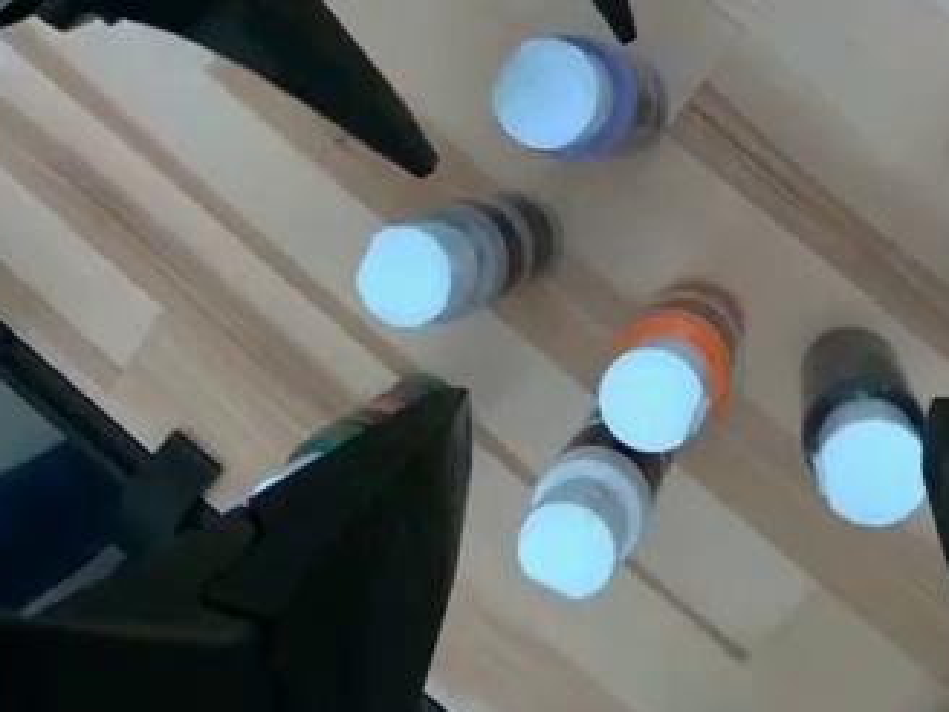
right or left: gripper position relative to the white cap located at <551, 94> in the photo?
Right
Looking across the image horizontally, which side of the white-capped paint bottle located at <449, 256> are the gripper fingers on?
Right
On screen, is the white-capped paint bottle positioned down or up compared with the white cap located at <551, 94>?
Down
